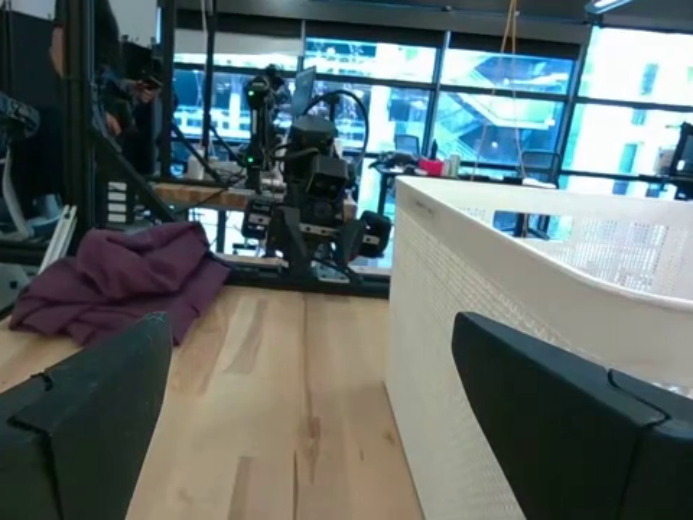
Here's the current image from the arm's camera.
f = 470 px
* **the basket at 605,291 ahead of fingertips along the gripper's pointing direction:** 3.3 centimetres
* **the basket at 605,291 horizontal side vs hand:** right
